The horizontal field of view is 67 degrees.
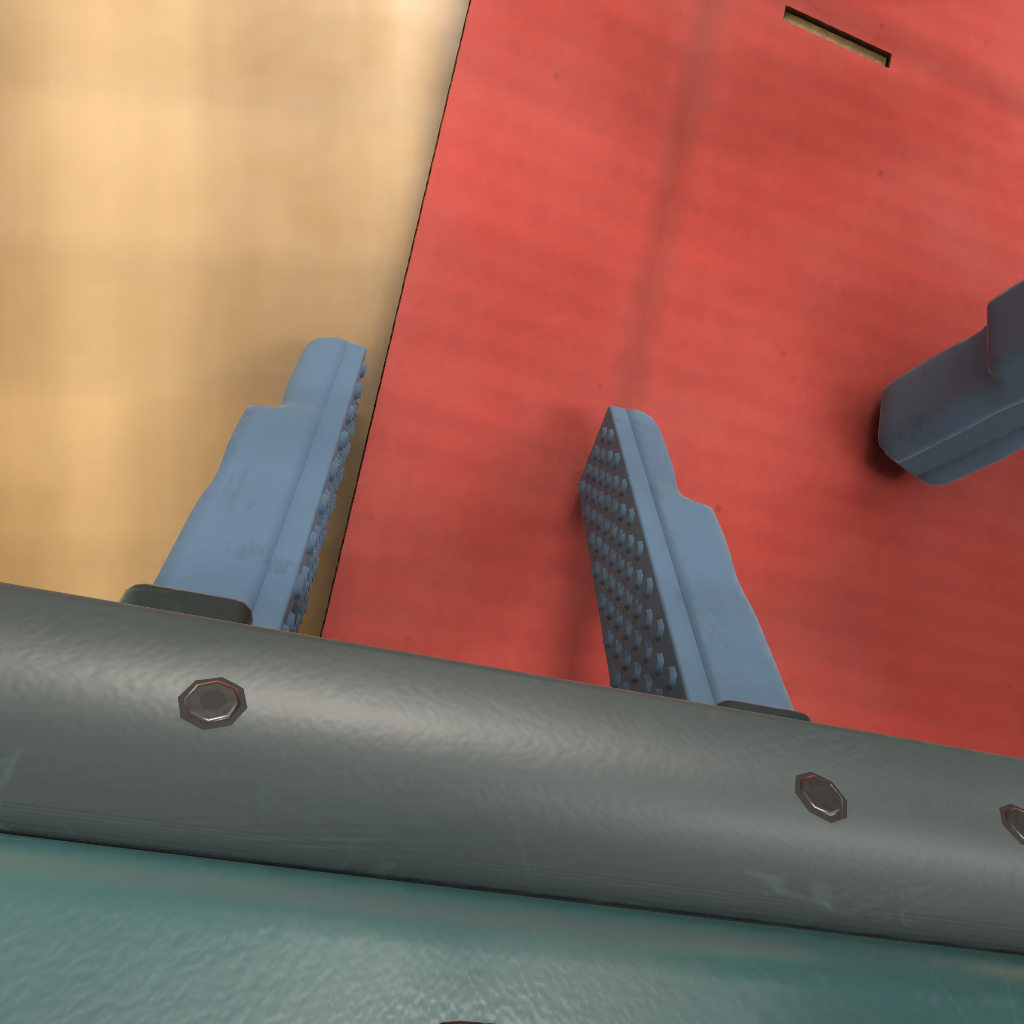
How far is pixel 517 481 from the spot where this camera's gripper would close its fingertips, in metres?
0.015

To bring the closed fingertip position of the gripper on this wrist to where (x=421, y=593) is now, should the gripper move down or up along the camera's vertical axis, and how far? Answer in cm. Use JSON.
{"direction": "down", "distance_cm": 3.4}

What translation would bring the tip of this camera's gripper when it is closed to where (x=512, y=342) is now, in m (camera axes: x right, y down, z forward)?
(0.007, -0.016, 0.005)

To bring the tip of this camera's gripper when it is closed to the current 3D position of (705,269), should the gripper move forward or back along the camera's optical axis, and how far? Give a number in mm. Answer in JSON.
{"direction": "forward", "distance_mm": 21}

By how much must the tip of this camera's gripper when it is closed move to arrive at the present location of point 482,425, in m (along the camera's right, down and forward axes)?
(0.001, 0.001, 0.003)

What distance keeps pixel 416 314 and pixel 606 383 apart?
0.043 m

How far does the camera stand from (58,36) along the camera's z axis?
0.140 m

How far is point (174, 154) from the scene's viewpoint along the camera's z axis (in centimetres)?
14.5

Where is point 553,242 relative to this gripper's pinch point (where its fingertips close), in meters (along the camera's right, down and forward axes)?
(0.015, -0.037, 0.008)

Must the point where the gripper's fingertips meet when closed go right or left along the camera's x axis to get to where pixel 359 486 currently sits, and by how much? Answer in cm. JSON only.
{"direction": "left", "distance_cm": 2.2}

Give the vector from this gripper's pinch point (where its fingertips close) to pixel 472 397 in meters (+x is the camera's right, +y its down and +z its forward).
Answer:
(-0.001, -0.005, 0.002)

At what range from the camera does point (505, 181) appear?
0.156 meters

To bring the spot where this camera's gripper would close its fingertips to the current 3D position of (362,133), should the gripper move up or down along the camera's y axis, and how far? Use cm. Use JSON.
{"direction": "up", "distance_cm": 5.7}

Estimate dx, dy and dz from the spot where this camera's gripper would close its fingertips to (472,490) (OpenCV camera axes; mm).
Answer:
(-1, 14, 3)

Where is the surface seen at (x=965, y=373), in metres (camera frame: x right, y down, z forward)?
(0.093, -0.028, 0.159)

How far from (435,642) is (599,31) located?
0.131 meters

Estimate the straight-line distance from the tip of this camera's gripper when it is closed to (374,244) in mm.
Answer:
41

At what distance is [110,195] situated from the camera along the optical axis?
0.142m

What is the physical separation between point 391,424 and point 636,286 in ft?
0.204

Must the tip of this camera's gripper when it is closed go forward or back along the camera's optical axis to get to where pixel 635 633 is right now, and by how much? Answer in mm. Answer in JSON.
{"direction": "back", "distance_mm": 42}
